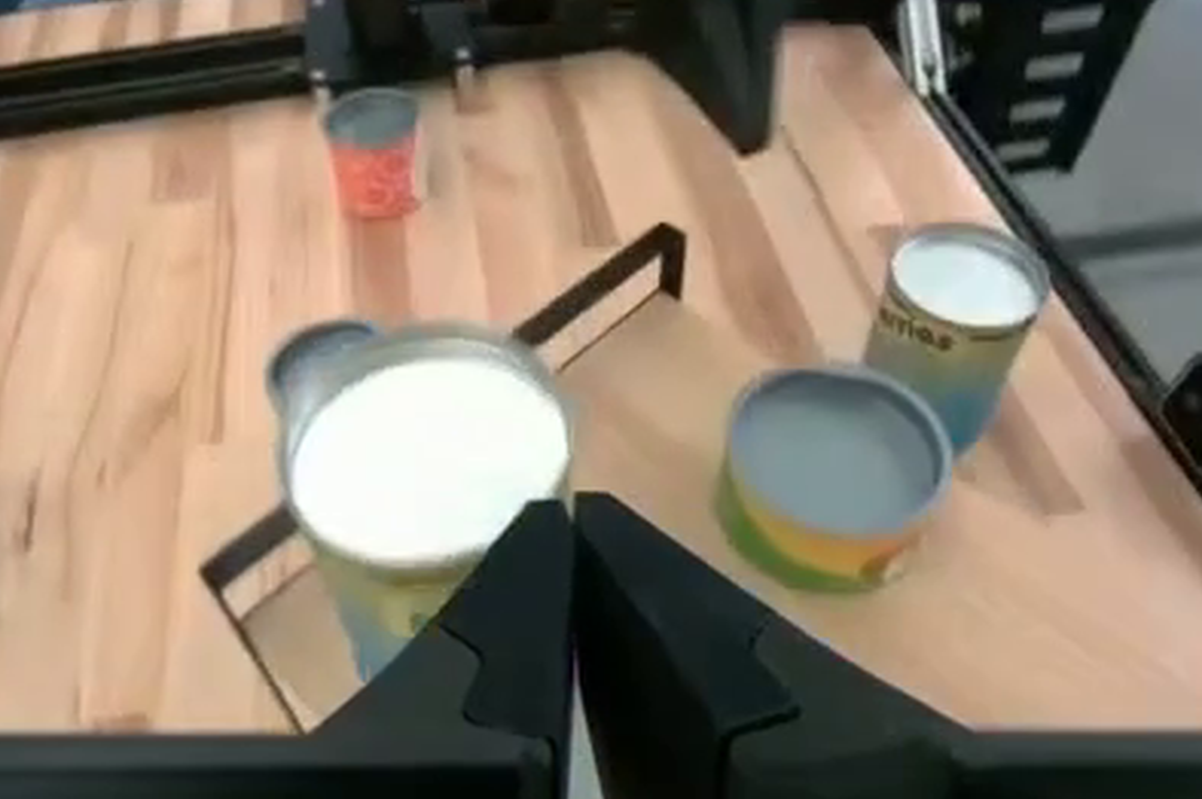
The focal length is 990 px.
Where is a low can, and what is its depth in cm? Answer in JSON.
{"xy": [425, 437], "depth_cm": 22.7}
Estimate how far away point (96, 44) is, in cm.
81.6
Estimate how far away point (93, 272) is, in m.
0.646
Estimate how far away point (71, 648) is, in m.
0.471
